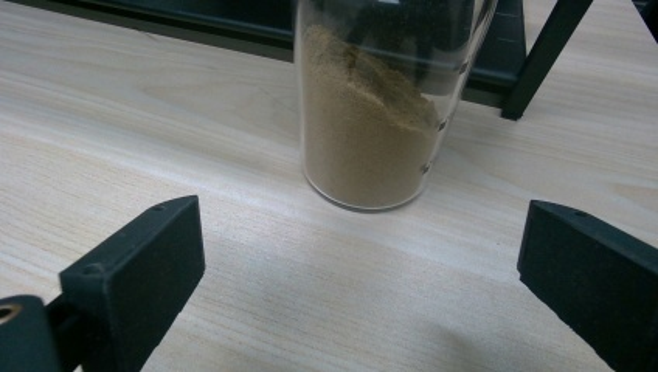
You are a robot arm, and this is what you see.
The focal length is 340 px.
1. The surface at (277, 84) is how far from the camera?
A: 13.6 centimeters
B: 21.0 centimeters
B
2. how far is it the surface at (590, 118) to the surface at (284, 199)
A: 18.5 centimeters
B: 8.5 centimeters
A
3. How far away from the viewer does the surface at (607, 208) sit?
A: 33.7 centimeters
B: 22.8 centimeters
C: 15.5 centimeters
C
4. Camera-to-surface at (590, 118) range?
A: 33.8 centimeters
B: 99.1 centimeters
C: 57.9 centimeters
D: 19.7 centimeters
D
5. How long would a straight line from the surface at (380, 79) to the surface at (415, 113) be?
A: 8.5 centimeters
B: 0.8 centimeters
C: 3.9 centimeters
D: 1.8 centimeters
D
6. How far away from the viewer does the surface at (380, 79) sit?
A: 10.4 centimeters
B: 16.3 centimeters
A
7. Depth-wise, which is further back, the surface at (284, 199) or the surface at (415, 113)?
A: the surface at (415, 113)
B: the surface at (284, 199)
B
